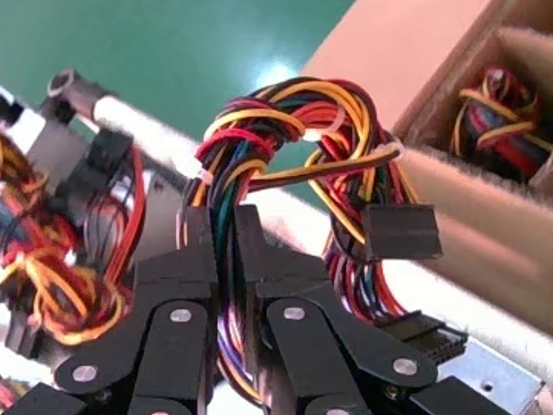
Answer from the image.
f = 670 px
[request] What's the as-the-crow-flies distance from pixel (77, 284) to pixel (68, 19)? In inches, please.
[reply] 96.0 inches.
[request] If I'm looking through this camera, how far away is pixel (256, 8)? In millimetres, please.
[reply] 2028 millimetres.
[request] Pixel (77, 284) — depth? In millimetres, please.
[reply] 280 millimetres.
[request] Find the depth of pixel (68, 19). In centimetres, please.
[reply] 248.4 centimetres.
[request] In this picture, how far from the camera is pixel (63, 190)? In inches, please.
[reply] 13.7 inches.
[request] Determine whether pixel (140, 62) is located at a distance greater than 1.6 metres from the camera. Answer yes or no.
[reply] Yes.
